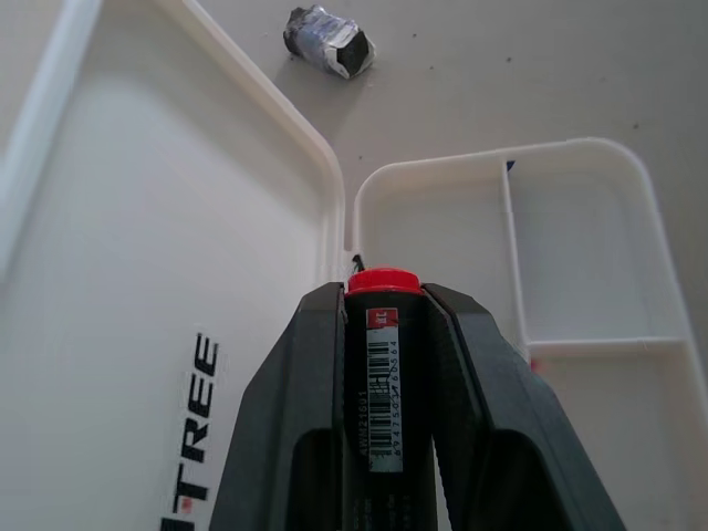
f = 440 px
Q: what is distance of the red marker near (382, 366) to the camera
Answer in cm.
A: About 8.3cm from the camera.
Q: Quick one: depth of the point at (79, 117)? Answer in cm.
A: About 9.8cm.
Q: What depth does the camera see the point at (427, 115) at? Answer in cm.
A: The depth is 17.1cm.
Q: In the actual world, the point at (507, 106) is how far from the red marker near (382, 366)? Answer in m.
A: That's roughly 0.122m.
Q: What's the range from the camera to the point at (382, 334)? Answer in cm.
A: It's about 8.5cm away.
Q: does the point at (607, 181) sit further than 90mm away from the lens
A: yes
